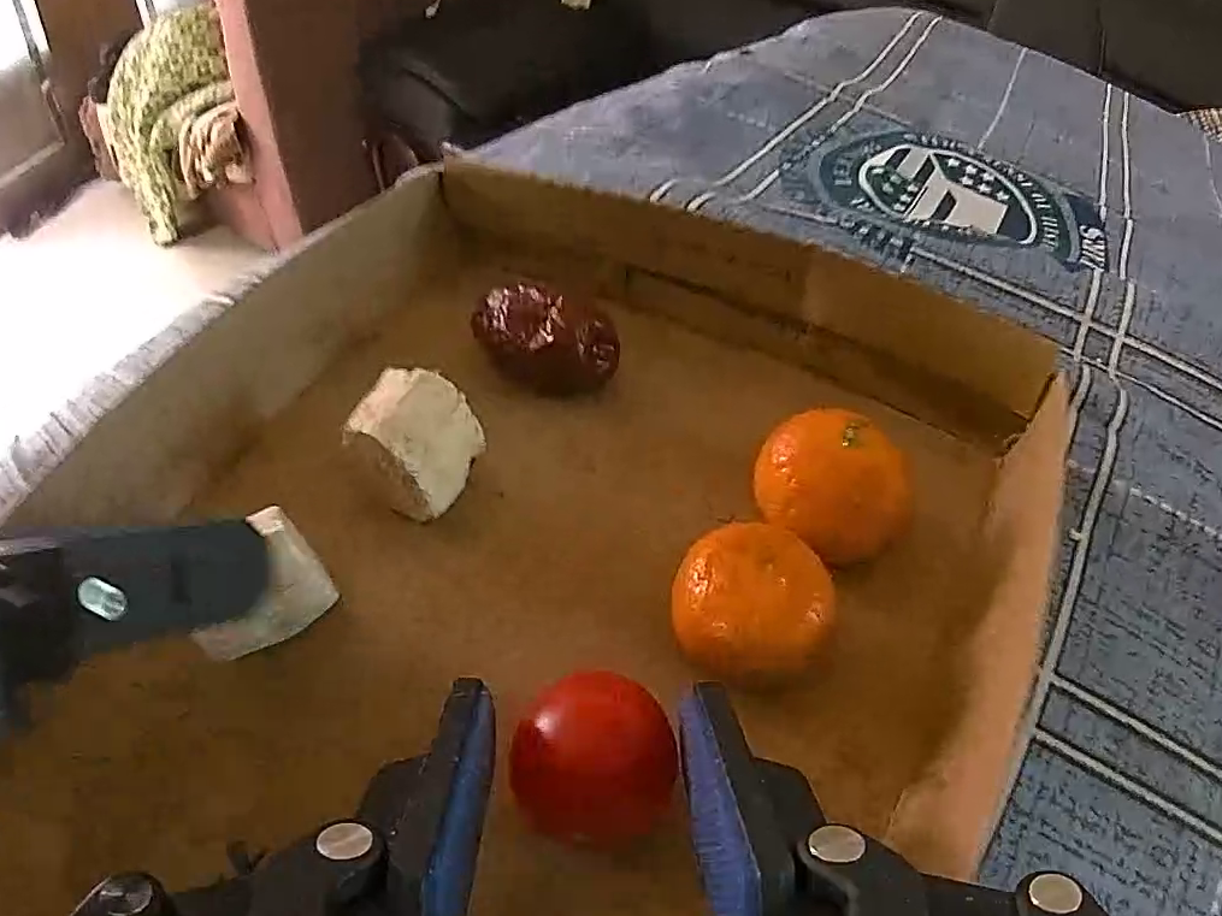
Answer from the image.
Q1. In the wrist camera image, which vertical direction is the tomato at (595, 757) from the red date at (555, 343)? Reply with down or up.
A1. Down.

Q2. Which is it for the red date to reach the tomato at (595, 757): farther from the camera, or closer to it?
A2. Closer.

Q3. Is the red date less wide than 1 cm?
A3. No.

